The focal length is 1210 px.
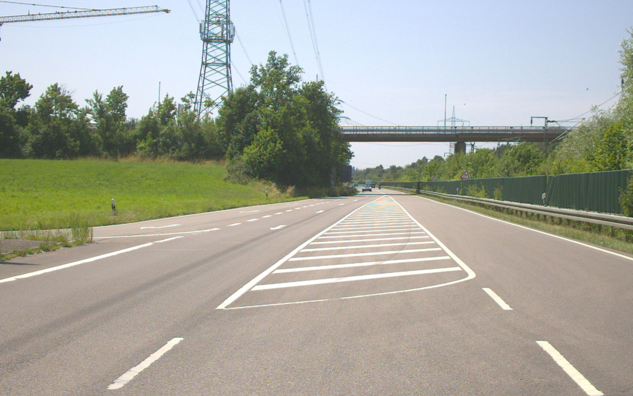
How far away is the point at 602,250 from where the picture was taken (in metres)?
28.0

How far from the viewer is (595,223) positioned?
38.6 m

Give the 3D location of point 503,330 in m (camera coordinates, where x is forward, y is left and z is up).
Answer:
(12.69, -1.96, -1.38)

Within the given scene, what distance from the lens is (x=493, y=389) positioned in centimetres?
910

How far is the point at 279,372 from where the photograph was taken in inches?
390

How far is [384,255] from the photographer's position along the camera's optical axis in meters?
25.9

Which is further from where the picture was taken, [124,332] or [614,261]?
[614,261]

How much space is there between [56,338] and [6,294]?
15.4 ft

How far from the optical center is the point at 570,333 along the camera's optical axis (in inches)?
495

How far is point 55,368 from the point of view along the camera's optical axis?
10.1 m

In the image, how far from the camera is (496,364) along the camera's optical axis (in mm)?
10362

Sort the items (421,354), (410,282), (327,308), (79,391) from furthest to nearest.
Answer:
(410,282) > (327,308) > (421,354) > (79,391)

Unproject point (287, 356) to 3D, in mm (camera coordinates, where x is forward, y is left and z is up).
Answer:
(10877, 264, -1411)

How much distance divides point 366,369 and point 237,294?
678 cm

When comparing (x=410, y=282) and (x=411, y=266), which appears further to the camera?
(x=411, y=266)

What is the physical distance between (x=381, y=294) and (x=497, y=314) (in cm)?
288

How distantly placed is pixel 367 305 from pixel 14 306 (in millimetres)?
4357

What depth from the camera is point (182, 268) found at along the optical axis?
70.8 feet

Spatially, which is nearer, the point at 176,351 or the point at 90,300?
the point at 176,351

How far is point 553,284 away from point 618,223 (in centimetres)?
1568

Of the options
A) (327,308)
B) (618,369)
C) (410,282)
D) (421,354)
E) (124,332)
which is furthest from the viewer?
(410,282)

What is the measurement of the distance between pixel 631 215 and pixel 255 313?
19.5 metres

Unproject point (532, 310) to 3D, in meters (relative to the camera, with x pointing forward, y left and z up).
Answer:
(14.64, -2.60, -1.35)
